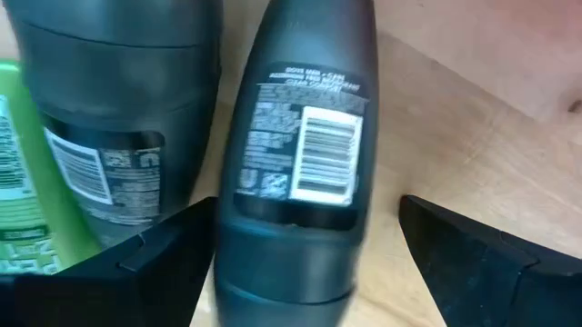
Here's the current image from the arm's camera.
Input: Tell the distance of the fingers tips to the grey tube at (296,155).
Output: 4.6 cm
Input: What is the Euclidean distance from the gripper fingertips to the green packet at (22,182)?
Output: 9.6 cm
